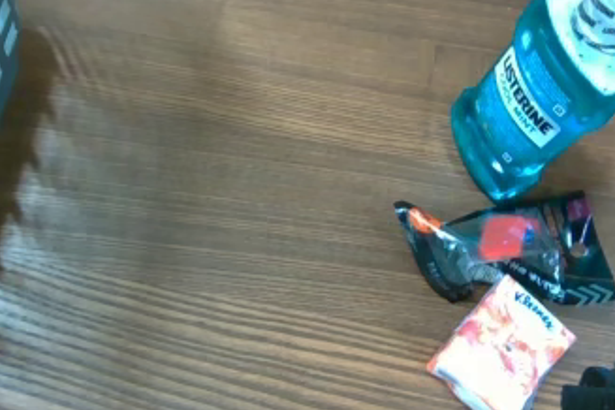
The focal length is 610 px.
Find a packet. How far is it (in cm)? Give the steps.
Location: (503, 350)
Endpoints: (464, 401), (548, 310)
Apparent size = √((548 − 464)² + (401 − 310)²) = 124 px
Actual size ≈ 7.4 cm
Depth = focal length × actual size / apparent size = 610 × 7.4 / 124 = 36.4 cm
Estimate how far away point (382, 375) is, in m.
0.367
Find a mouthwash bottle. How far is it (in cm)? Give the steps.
Location: (557, 83)
Endpoints: (516, 30), (611, 115)
Apparent size = √((611 − 516)² + (115 − 30)²) = 127 px
Actual size ≈ 6.6 cm
Depth = focal length × actual size / apparent size = 610 × 6.6 / 127 = 31.7 cm
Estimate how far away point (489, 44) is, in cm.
46.9
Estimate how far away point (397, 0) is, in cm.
47.9
